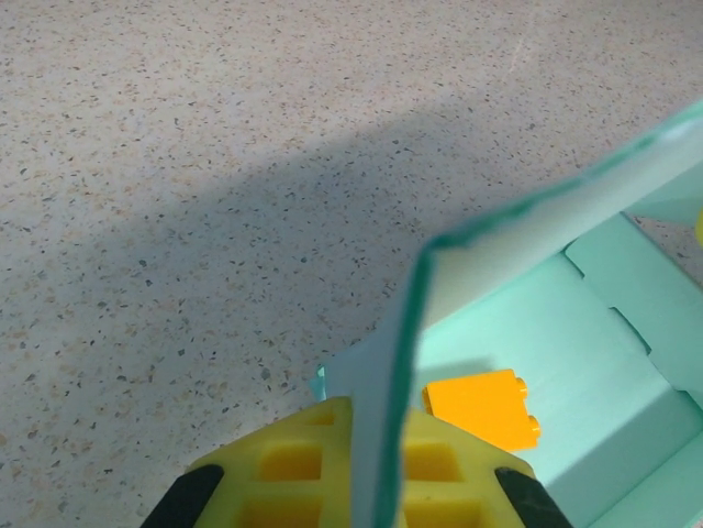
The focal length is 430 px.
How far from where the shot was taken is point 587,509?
171mm

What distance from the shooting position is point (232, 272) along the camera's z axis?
21.6cm

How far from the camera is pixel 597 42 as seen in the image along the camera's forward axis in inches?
15.36

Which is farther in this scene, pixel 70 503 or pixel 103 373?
pixel 103 373

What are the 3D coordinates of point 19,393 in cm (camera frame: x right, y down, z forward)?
(-13.7, 5.3, 17.4)

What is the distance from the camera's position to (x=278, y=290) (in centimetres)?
21.4

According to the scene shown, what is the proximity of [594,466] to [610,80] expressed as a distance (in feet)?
1.059

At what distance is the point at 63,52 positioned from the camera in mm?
284

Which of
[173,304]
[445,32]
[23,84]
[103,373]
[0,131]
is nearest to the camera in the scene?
[103,373]

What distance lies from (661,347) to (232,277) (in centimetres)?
20.5

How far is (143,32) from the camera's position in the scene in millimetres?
306

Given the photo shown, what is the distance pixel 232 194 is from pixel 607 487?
0.747 ft

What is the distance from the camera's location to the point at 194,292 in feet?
0.681

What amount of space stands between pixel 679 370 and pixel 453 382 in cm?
10.5

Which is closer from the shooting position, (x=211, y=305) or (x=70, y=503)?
(x=70, y=503)

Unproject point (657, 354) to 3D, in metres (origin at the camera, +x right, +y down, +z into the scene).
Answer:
(0.142, 0.042, 0.196)

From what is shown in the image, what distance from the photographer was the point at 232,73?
296 millimetres
